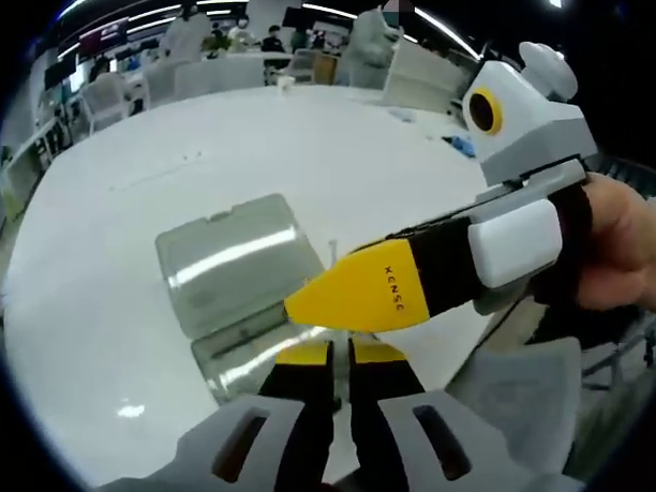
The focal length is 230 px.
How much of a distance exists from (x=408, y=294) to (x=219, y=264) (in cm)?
21.5

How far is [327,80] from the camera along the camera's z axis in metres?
2.672

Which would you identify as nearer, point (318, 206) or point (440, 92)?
point (318, 206)

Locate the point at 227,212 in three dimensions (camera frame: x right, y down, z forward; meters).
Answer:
(-0.117, -0.038, 0.245)

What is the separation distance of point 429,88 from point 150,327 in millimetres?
1512

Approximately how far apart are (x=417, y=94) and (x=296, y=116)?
81.2 centimetres

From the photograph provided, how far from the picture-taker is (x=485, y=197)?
4.70 inches

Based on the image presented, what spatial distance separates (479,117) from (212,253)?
0.873 ft

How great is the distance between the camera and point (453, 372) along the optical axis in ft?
0.778

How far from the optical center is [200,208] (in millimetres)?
333

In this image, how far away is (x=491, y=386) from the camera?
7.45 inches

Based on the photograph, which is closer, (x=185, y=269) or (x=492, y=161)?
(x=492, y=161)

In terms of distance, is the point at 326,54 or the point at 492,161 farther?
the point at 326,54

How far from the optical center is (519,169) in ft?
0.286

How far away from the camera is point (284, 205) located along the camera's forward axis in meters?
0.274

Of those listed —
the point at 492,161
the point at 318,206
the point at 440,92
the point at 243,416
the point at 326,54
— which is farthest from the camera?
the point at 326,54

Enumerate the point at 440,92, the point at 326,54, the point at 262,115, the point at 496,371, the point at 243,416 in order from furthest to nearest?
1. the point at 326,54
2. the point at 440,92
3. the point at 262,115
4. the point at 496,371
5. the point at 243,416

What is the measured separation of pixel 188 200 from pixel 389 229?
13.98 inches

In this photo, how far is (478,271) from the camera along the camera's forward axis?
0.195 ft

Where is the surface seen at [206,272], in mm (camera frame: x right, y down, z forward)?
(-130, 29, 217)

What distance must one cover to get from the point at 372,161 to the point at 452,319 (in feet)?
1.318

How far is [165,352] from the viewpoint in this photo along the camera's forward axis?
0.628 feet

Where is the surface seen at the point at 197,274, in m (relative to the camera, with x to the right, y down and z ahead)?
(-0.138, 0.031, 0.213)
